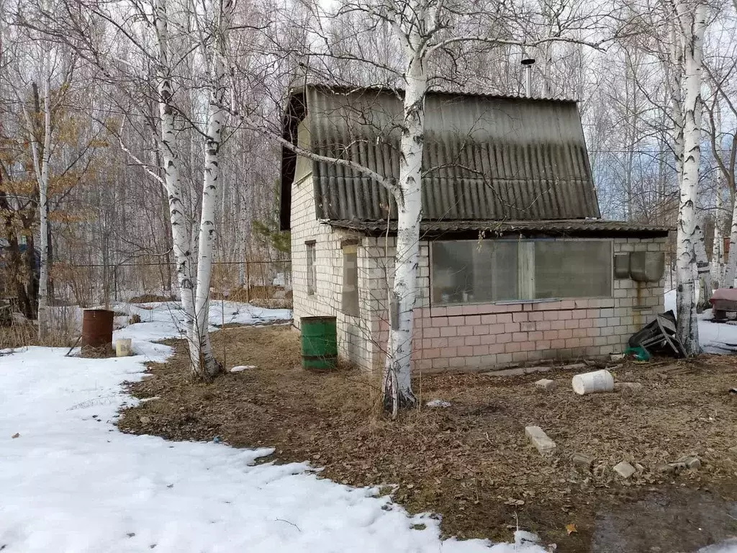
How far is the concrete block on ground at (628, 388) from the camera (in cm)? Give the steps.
Edges: (614, 386), (642, 388)
Physical size ≈ 35.8 cm
Size in pixels = √((642 − 614)² + (388 − 386)²) = 28 px
Focal length ≈ 490 px
Distance from the camera = focal length × physical size / size in pixels = 490 × 35.8 / 28 = 626.5 cm
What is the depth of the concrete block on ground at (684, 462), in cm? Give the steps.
Edges: (668, 464), (700, 462)
Physical size ≈ 26.3 cm
Size in pixels = √((700 − 668)² + (464 − 462)²) = 32 px
Distance from the camera = focal length × physical size / size in pixels = 490 × 26.3 / 32 = 402.7 cm
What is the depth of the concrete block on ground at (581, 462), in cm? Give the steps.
Edges: (572, 457), (592, 464)
Physical size ≈ 17.8 cm
Size in pixels = √((592 − 572)² + (464 − 457)²) = 21 px
Distance from the camera = focal length × physical size / size in pixels = 490 × 17.8 / 21 = 415.3 cm
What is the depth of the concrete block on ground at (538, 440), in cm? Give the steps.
Edges: (526, 426), (551, 452)
Physical size ≈ 32.1 cm
Size in pixels = √((551 − 526)² + (452 − 426)²) = 36 px
Distance from the camera = focal length × physical size / size in pixels = 490 × 32.1 / 36 = 436.9 cm
